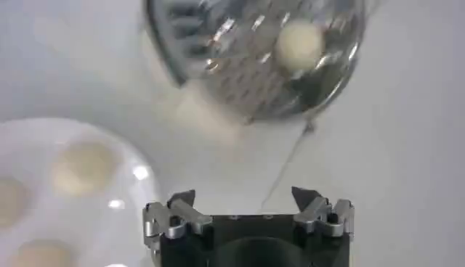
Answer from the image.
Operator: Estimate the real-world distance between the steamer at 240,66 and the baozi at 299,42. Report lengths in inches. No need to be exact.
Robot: About 4 inches.
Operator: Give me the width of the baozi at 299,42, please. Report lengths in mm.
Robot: About 65 millimetres.
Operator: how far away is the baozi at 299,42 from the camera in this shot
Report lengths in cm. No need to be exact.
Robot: About 33 centimetres.
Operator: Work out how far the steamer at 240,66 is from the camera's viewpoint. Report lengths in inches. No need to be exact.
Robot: About 13 inches.
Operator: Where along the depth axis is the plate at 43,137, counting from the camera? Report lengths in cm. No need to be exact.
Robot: About 34 centimetres.
